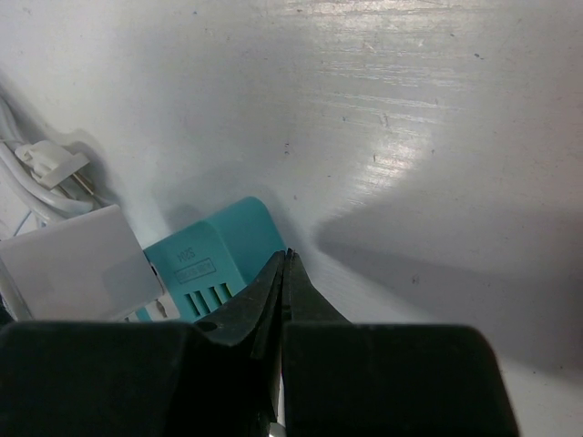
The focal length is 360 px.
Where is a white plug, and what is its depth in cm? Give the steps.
Position in the image: (53, 164)
Endpoints: (52, 189), (57, 144)
Span in pixels = sqrt((57 - 52)^2 + (189 - 144)^2) = 45 px
Physical span: about 3.0 cm
Distance from the camera = focal length * physical span / span in pixels = 360 * 3.0 / 45 = 24.0 cm
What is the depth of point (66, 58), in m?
0.224
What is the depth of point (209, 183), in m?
0.187
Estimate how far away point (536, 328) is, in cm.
12.0
